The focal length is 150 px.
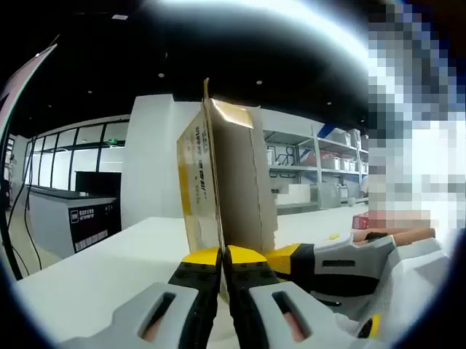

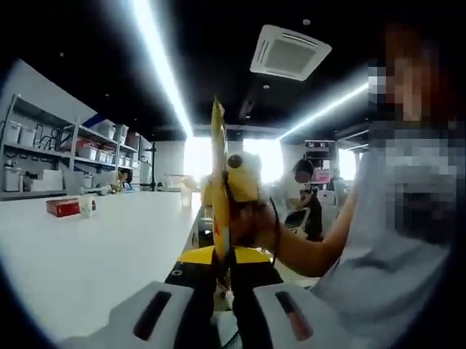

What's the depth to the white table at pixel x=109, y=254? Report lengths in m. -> About 0.22 meters
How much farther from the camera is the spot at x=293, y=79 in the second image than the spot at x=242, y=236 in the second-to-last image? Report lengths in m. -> 2.10 meters
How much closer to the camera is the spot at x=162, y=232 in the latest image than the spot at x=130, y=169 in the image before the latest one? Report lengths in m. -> 1.68 meters
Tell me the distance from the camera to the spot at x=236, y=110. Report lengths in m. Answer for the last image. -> About 3.74 meters
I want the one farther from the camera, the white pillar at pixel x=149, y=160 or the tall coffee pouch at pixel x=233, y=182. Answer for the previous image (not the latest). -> The white pillar
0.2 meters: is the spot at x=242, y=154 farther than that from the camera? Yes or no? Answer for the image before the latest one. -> No
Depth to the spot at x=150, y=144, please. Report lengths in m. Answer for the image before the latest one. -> About 2.22 meters
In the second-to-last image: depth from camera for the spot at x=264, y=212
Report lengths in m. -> About 0.15 meters
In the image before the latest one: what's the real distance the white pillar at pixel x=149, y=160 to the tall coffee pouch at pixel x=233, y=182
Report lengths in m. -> About 2.40 meters
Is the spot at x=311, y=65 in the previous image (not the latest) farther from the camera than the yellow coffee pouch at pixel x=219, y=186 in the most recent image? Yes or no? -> Yes
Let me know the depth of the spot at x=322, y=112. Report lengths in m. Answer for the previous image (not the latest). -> About 2.69 meters
